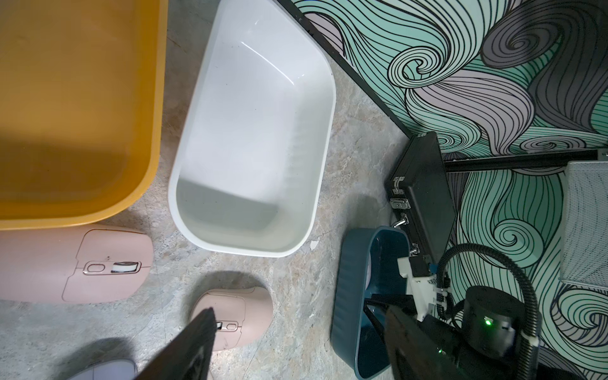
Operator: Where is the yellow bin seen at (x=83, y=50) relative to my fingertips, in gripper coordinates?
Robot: 7.1 in left / 4.3 in up / 5.7 in forward
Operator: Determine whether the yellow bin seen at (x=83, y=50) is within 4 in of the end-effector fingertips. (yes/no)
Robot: no
